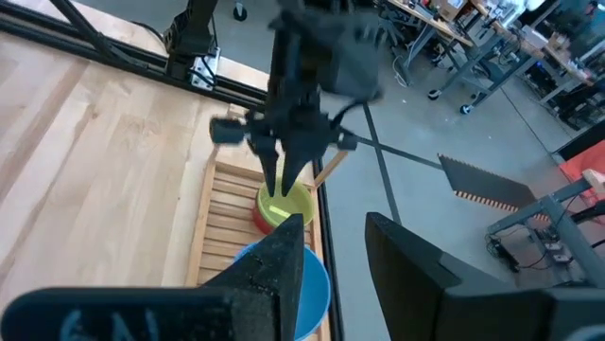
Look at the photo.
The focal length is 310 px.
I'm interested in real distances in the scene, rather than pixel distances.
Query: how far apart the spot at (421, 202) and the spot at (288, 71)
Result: 227.8 cm
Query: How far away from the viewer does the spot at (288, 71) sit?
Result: 32.8 cm
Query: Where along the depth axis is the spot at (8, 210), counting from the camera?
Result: 44.2 cm
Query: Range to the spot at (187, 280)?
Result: 48.8 cm
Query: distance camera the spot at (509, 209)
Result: 295.0 cm
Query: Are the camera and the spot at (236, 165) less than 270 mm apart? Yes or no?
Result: No
